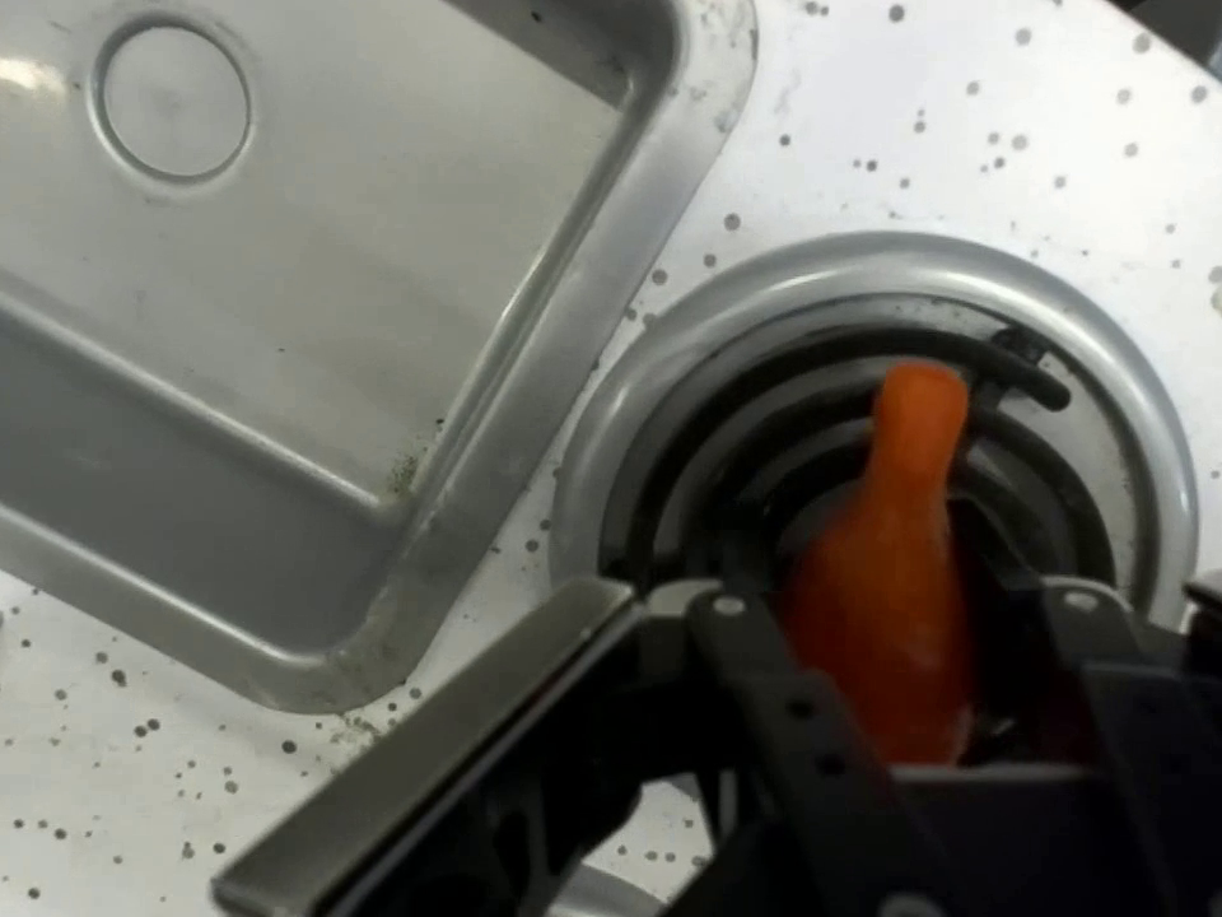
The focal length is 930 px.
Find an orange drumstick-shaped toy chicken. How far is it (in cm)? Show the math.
Pixel: (875, 619)
Opposite edges: (796, 565), (955, 562)
Span in pixels = √((955 − 796)² + (565 − 562)²) = 159 px
Real span ≈ 2.8 cm
Depth = focal length × real span / span in pixels = 930 × 2.8 / 159 = 16.4 cm
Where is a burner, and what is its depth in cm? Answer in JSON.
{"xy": [717, 454], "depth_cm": 18.4}
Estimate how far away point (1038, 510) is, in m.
0.180
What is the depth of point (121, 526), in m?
0.198
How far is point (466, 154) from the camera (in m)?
0.240
